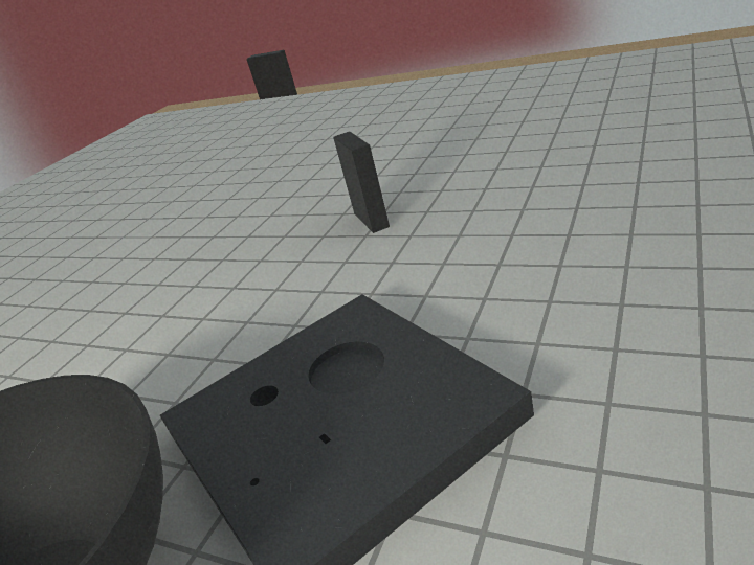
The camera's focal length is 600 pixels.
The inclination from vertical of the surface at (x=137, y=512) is 7°.
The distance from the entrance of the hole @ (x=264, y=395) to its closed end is 1.2 centimeters.
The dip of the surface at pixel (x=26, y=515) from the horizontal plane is 41°.
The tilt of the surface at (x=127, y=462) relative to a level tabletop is 55°.
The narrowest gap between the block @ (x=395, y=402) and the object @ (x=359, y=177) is 14.5 centimeters.
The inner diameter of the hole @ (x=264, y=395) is 2.0 centimeters.
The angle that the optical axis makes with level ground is 31°.
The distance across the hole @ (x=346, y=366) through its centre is 5.4 centimeters.
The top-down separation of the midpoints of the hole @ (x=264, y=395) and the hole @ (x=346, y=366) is 5.9 centimeters.
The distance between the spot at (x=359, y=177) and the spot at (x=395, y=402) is 28.3 centimeters.
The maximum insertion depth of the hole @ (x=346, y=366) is 0.7 centimeters.
